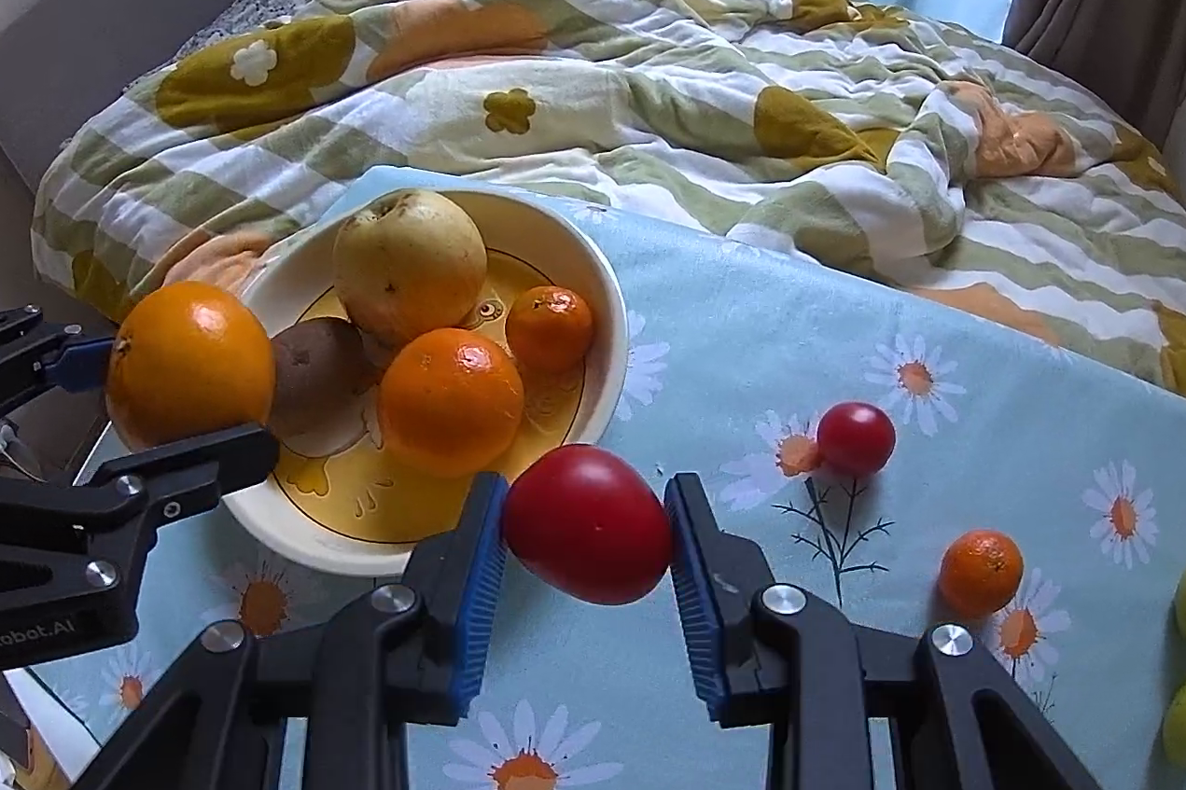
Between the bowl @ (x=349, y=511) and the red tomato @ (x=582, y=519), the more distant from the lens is the bowl.
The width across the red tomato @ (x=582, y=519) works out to 0.03 metres.
